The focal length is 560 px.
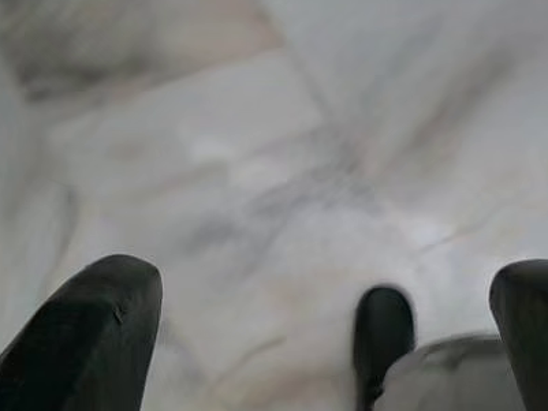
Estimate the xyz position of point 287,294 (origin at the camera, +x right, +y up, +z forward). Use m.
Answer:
(0.016, -0.105, 0.647)

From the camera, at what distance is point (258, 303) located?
0.65m

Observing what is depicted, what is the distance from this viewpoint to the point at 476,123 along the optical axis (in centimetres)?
67.5

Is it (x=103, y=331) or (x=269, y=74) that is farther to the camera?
(x=269, y=74)

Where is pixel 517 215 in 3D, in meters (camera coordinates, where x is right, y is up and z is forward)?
(0.291, -0.011, 0.654)

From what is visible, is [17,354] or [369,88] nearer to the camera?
[17,354]

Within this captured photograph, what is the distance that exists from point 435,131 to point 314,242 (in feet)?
0.66

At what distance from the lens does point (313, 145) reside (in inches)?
26.68

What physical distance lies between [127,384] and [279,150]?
23.90 inches

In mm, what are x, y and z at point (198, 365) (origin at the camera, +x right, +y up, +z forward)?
(-87, -186, 637)

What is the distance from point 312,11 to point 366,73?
4.16 inches

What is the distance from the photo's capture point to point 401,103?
0.68 meters

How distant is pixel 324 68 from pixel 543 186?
0.988ft

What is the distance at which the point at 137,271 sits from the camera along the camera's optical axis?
0.09 metres

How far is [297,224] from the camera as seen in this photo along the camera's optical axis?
0.66m

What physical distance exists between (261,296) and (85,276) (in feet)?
1.87

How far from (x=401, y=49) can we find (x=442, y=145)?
13.1cm

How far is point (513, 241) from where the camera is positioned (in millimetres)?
649

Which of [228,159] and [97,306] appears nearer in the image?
[97,306]

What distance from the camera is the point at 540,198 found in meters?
0.66

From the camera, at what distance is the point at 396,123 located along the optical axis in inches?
26.71
